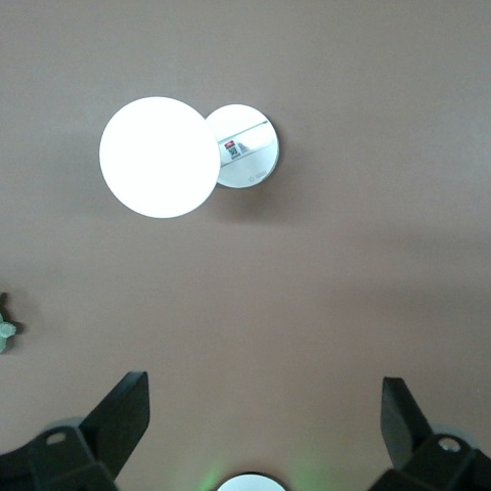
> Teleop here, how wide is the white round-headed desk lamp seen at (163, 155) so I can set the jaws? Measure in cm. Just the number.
10.3
